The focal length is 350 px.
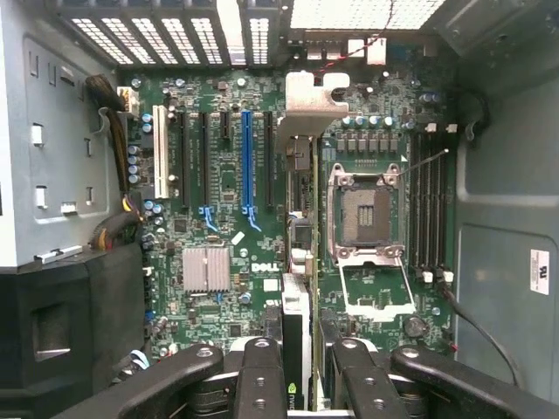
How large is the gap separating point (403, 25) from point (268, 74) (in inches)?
4.96

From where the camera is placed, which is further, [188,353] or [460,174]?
[460,174]

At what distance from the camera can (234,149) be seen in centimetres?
33.2

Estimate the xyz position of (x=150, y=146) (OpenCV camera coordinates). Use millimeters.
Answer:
(-121, -64, 325)

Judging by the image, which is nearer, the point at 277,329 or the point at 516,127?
the point at 277,329

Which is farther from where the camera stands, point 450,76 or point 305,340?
point 450,76

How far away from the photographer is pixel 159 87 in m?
0.327

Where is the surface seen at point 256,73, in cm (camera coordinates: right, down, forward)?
(-2.1, -13.5, 33.0)

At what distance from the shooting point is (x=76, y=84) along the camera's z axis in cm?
25.4

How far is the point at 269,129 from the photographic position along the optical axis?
1.069ft

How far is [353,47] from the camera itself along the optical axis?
303 mm

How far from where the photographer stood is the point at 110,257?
0.254m

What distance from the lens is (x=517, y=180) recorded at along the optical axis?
0.864 feet

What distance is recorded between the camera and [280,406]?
72mm

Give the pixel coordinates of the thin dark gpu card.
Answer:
(295,309)

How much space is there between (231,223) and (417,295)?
7.96 inches

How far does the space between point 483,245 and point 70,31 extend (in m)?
0.373

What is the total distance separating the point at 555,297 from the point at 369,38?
0.806 ft

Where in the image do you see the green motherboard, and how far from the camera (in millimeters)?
(217, 288), 331 millimeters
